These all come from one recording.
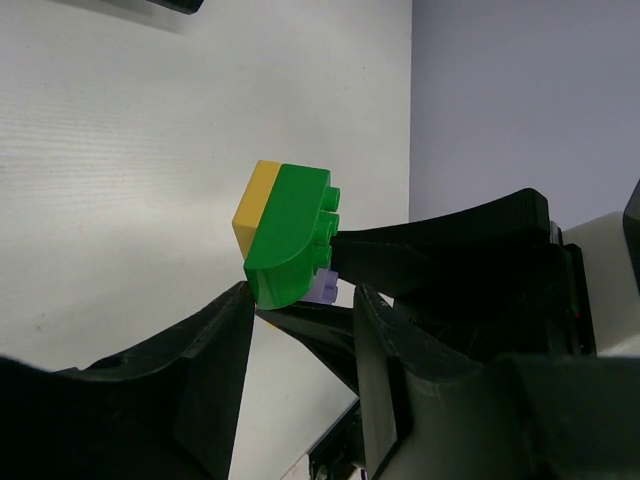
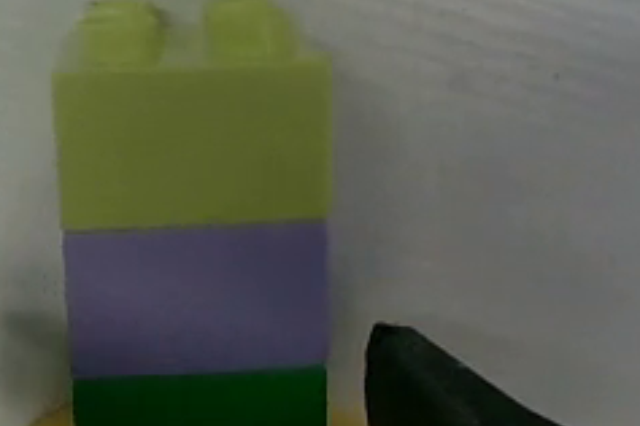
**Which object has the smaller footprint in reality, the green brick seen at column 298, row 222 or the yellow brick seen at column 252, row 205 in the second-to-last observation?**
the yellow brick

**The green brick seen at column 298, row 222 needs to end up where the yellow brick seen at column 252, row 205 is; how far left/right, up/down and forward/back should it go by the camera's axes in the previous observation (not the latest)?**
left 0.016 metres; up 0.006 metres; forward 0.004 metres

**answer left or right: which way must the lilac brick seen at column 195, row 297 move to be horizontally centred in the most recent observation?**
right

